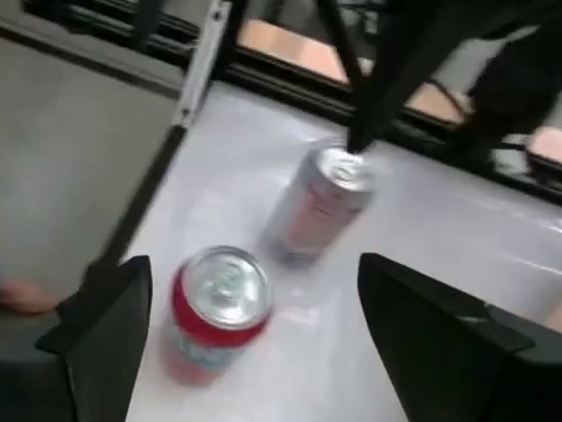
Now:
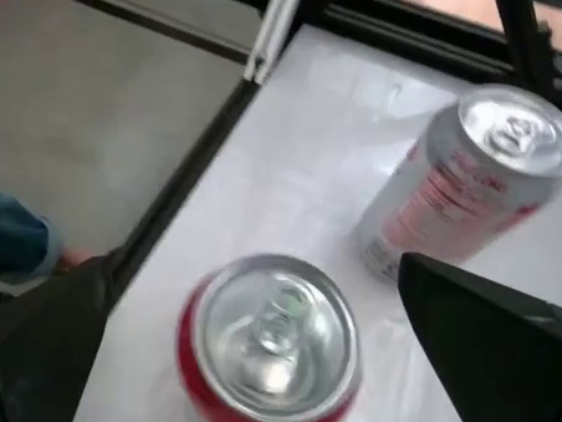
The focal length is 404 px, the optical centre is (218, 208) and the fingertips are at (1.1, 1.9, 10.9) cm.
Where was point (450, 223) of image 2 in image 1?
[318, 221]
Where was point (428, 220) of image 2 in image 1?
[307, 221]
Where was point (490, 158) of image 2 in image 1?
[334, 183]
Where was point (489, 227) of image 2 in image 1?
[339, 222]
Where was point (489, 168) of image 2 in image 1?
[334, 189]
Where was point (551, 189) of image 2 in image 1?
[368, 199]
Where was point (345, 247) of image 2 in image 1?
[259, 239]
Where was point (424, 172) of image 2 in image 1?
[302, 192]
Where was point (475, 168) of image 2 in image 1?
[327, 189]
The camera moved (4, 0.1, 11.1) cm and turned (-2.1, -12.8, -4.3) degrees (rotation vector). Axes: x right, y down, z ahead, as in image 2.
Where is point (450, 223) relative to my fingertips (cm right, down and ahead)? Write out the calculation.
Same point in image 1: (318, 221)
Lens distortion: small
Corrected for the turn = (318, 221) rotated by (2.1, 12.8, 4.3) degrees = (420, 218)
Parallax in x = 420 − 450 = -30 px
Pixels from centre = 420 − 218 = 202 px
Depth = (focal length × move right − pixels from centre × move ahead) ÷ parallax = (404 × 4 − 202 × 11.1) ÷ (-30) = (1616 − 2242.2) ÷ (-30) = -626.2 ÷ (-30) = 20.9 cm
Right of the camera = (x − centre x) × depth ÷ focal length = (450 − 218) × 20.9 ÷ 404 = 12.0 cm
Down from the camera = (y − centre y) × depth ÷ focal length = (223 − 208) × 20.9 ÷ 404 = 0.8 cm
From the fingertips = (right, down, depth) − fingertips = (12.0, 0.8, 20.9) − (1.1, 1.9, 10.9) = (10.9, -1.1, 10.0) cm
Is that point where the fingertips would close? no
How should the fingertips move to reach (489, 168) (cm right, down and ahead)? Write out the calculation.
Same point in image 1: (334, 189)
Lens distortion: small
Corrected for the turn = (334, 189) rotated by (2.1, 12.8, 4.3) degrees = (442, 185)
Parallax in x = 442 − 489 = -47 px
Pixels from centre = 442 − 218 = 224 px
Depth = (focal length × move right − pixels from centre × move ahead) ÷ parallax = (404 × 4 − 224 × 11.1) ÷ (-47) = (1616 − 2486.4) ÷ (-47) = -870.4 ÷ (-47) = 18.5 cm
Right of the camera = (x − centre x) × depth ÷ focal length = (489 − 218) × 18.5 ÷ 404 = 12.4 cm
Down from the camera = (y − centre y) × depth ÷ focal length = (168 − 208) × 18.5 ÷ 404 = -1.8 cm
From the fingertips = (right, down, depth) − fingertips = (12.4, -1.8, 18.5) − (1.1, 1.9, 10.9) = (11.3, -3.7, 7.6) cm
Is that point where the fingertips would close? no
